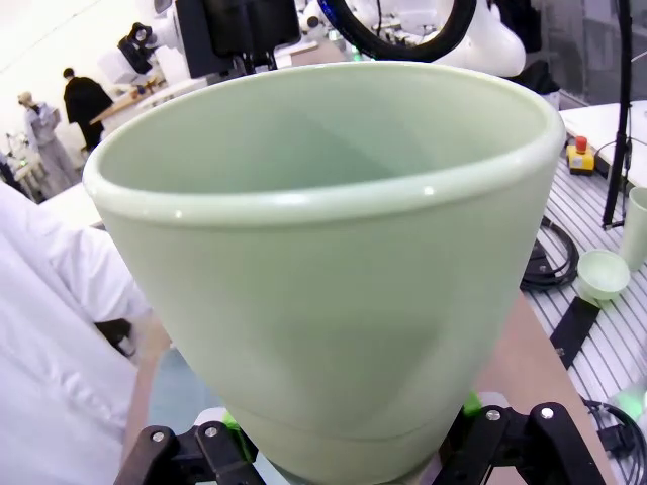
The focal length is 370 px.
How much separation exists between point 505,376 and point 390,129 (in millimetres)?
386

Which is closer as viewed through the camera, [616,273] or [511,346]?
[511,346]

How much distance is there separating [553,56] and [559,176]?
10.338 feet

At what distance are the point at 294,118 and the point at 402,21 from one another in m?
2.50

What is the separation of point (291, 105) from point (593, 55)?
3.93 m

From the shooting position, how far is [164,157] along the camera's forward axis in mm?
86

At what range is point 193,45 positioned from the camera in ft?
0.72

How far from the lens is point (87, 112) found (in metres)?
3.57

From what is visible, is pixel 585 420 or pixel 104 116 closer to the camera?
pixel 585 420

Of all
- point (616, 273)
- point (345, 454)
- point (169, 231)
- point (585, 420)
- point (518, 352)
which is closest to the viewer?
point (169, 231)

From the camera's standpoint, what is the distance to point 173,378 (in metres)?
0.50

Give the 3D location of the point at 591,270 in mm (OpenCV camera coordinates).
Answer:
(502, 41, 555)

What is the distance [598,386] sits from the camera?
1.423ft

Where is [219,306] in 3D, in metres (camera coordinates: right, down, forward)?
(-0.015, 0.009, 0.053)

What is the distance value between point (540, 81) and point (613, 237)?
1753mm

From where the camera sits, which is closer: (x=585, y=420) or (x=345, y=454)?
(x=345, y=454)

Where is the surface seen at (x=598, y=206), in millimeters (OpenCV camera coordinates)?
(687, -104, 727)

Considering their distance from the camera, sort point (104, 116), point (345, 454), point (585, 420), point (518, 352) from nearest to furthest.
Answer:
point (345, 454) < point (585, 420) < point (518, 352) < point (104, 116)

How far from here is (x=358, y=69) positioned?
0.325ft

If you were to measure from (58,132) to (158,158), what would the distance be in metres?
5.22

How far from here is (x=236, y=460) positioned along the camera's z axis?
85 millimetres

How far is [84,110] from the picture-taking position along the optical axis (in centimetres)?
356.0

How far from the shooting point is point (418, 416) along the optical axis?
7.3 centimetres
